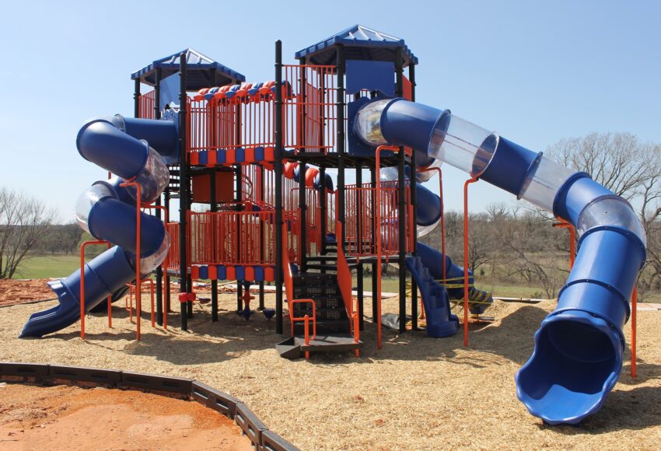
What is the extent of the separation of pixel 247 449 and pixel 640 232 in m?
5.07

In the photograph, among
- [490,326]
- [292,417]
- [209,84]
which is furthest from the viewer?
[209,84]

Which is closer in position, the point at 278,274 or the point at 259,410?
the point at 259,410

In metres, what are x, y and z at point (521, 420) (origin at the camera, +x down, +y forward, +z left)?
(1.88, 5.32, -1.84)

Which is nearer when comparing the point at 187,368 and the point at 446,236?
the point at 187,368

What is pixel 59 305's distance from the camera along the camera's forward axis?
10492 millimetres

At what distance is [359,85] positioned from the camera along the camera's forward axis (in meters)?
10.2

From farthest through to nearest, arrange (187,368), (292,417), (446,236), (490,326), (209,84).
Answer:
(446,236)
(209,84)
(490,326)
(187,368)
(292,417)

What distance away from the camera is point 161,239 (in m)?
9.96

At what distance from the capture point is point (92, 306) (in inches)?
415

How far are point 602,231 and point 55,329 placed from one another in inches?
368

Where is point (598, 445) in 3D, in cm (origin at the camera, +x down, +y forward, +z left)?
(181, 455, -221)

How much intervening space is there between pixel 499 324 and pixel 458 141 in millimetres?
4430

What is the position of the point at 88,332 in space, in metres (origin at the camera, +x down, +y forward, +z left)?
(2.10, 10.87, 4.76)

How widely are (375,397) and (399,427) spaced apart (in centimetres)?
96

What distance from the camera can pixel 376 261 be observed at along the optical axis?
1038 centimetres

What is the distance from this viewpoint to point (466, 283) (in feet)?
29.3

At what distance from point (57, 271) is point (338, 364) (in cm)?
3653

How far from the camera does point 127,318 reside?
12.9 m

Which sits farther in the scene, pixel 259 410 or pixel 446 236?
pixel 446 236

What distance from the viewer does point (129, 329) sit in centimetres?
1130

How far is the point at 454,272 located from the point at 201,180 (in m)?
6.39

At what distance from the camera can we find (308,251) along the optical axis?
11.9m
